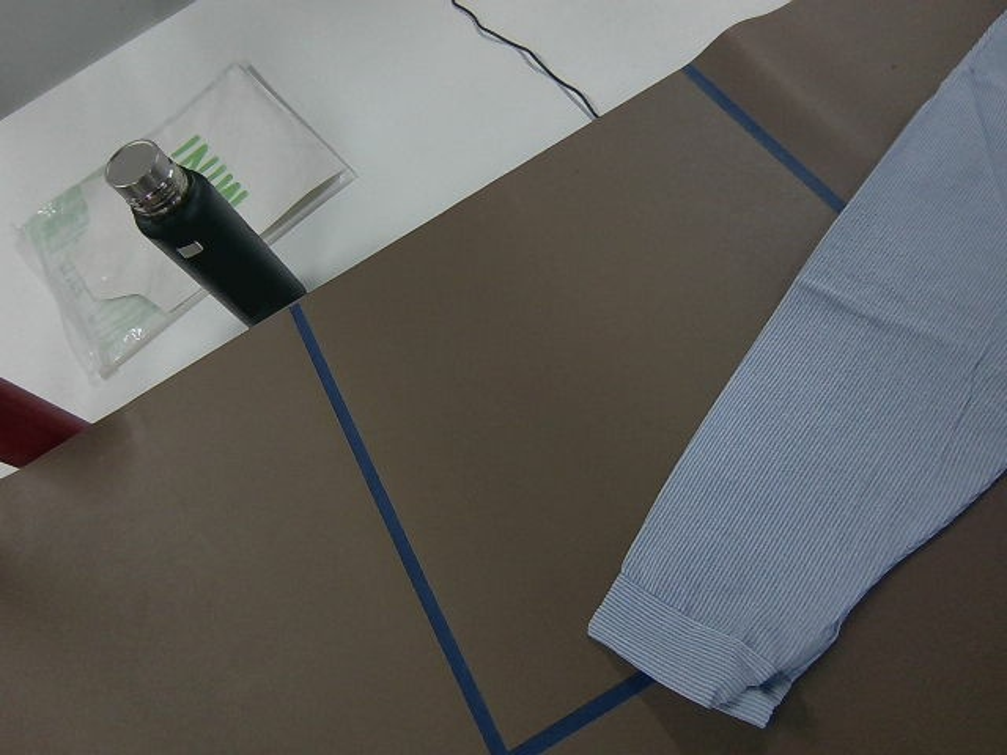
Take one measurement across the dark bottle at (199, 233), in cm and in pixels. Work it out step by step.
True span ≈ 6.8 cm
Edges: (174, 259), (228, 204)
Apparent span = √((228 - 174)² + (259 - 204)²) = 77 px
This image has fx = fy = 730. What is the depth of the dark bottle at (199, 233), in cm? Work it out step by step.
Distance from the camera = focal length × true span / apparent span = 730 × 6.8 / 77 = 64.5 cm
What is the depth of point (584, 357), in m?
0.543
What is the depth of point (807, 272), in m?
0.520
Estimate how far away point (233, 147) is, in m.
0.905
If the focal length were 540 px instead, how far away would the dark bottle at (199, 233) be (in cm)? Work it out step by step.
Distance from the camera = focal length × true span / apparent span = 540 × 6.8 / 77 = 47.7 cm
